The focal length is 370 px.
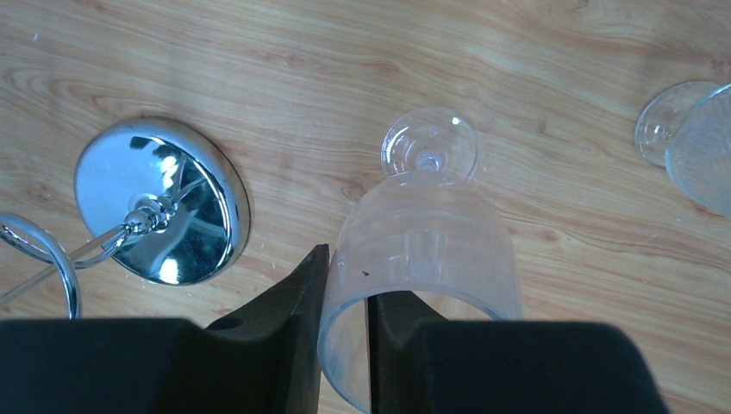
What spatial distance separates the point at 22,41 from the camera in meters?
0.280

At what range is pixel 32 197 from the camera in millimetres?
337

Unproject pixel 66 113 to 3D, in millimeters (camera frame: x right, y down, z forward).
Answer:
(-240, -74, 298)

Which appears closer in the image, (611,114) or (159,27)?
(611,114)

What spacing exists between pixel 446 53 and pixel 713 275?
0.253 meters

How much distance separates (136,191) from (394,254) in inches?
10.27

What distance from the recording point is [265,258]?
32.3cm

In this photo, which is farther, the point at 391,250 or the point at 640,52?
the point at 640,52

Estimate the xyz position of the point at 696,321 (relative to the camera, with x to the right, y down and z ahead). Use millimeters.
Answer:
(258, 90, 283)

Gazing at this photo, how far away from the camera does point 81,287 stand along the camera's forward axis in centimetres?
37.2

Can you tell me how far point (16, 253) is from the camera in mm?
367

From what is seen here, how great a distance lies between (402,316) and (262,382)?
3.4 cm

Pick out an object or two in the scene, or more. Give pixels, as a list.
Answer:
- wine glass [427,237]

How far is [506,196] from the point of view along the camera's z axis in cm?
26.9

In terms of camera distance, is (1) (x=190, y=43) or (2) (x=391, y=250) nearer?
(2) (x=391, y=250)

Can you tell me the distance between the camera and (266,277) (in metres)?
0.330

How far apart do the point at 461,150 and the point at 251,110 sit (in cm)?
15.6

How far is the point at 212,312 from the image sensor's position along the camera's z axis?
357 mm
